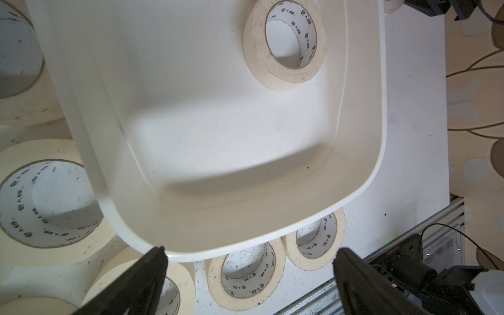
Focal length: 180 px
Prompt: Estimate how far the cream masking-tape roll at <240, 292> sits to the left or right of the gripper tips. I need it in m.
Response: 0.015 m to the left

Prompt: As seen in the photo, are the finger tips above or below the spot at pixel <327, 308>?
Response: above

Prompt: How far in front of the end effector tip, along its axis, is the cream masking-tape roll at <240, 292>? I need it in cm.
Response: around 8.1 cm

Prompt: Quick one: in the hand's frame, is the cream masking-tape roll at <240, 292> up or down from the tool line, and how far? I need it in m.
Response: 0.190 m down

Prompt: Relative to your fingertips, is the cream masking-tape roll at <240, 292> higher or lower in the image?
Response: lower

